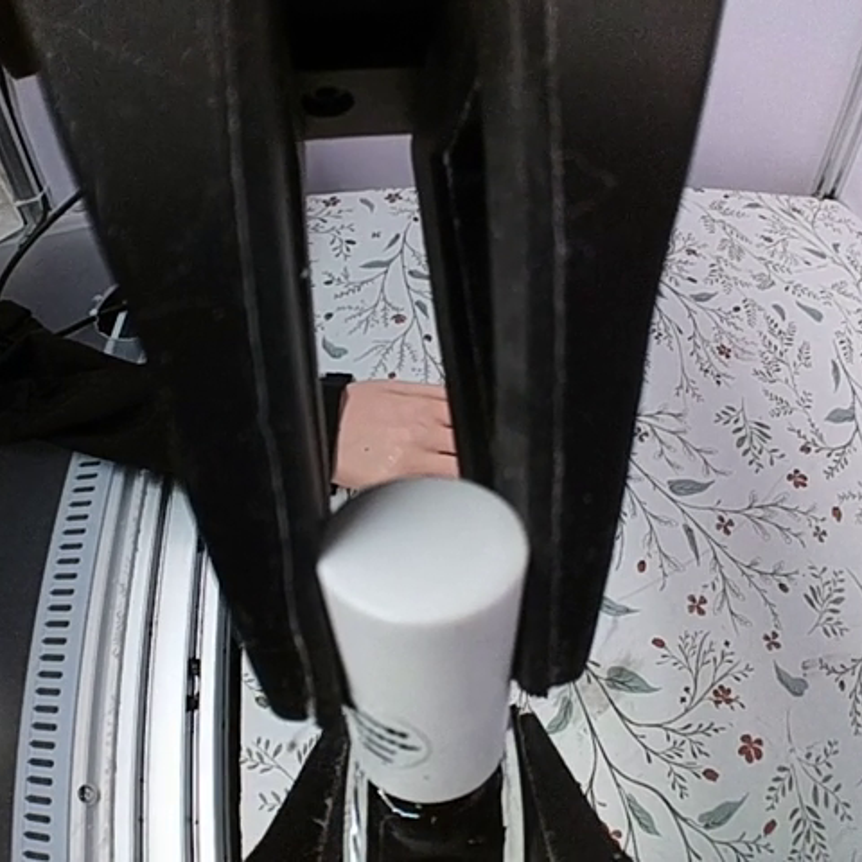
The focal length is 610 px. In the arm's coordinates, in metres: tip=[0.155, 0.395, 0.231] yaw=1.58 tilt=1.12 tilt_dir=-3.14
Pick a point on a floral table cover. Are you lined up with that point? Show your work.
Floral table cover: at (785, 699)
Going straight down, the gripper lands at: (433, 740)
Error right in the image ≈ 0.206 m
Error up in the image ≈ 0.038 m
Image right, in the arm's axes = (cos(yaw), sin(yaw)) = (cos(1.58), sin(1.58)) = (-0.009, 1.000)
Image up, in the arm's axes = (-sin(yaw), cos(yaw)) = (-1.000, -0.009)
Move = error right * image right + error up * image up = 0.206 * (-0.009, 1.000) + 0.038 * (-1.000, -0.009) = (-0.040, 0.206) m
Goal = tip + move = (0.155, 0.395) + (-0.040, 0.206) = (0.115, 0.601) m
Length of the move = sqrt((-0.040)^2 + 0.206^2) = 0.210 m
Lined up (within 0.02 m)? 0.210 >= 0.02, so no
